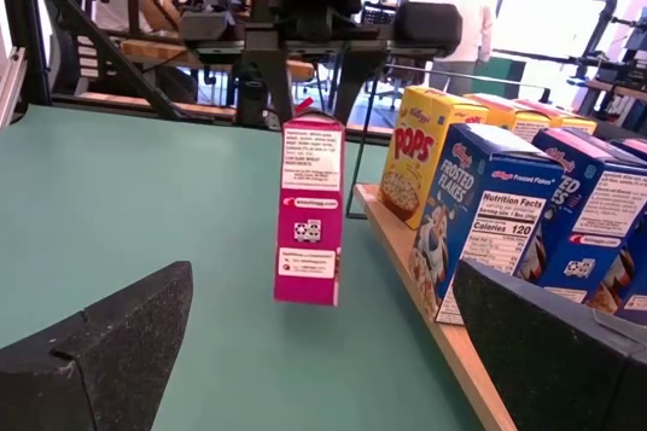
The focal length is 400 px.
range the shelf board located at (x=396, y=236) to the yellow box located at (x=433, y=109) (centimeters) = 12.1
the pink box located at (x=310, y=221) actual length (centimeters) = 12.5
the pink box located at (x=310, y=221) z distance from camera (centimeters) = 25.8
object width the pink box located at (x=310, y=221) (centimeters) = 4.1
the shelf board located at (x=396, y=236) camera distance (centimeters) = 38.3
the yellow box located at (x=433, y=109) depth value (centimeters) = 35.5
lens-to-blue cereal box located at (x=497, y=176) distance (centimeters) = 22.6
